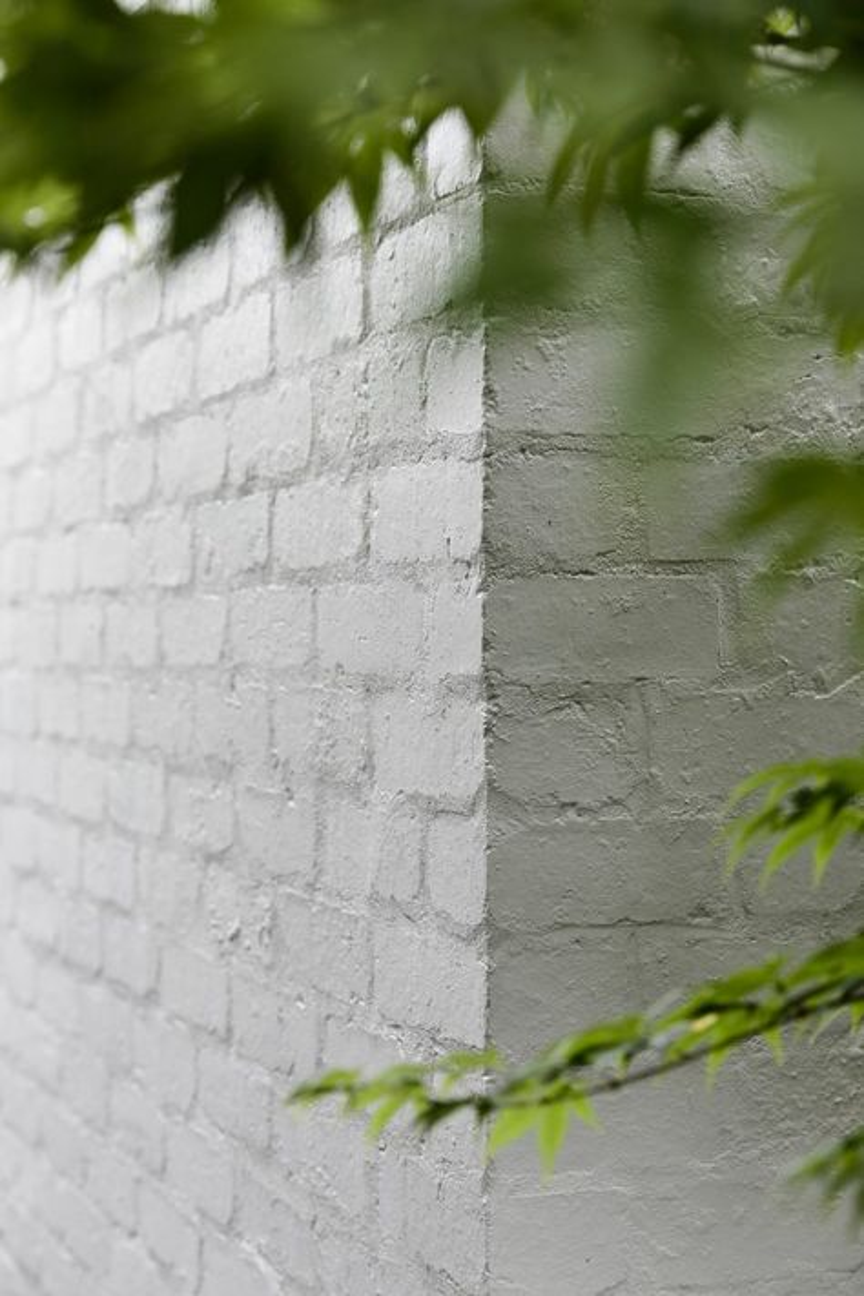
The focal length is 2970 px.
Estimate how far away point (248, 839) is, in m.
2.923
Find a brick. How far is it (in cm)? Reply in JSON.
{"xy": [604, 627], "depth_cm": 241.9}
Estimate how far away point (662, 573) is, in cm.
243.6
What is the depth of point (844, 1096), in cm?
247.1
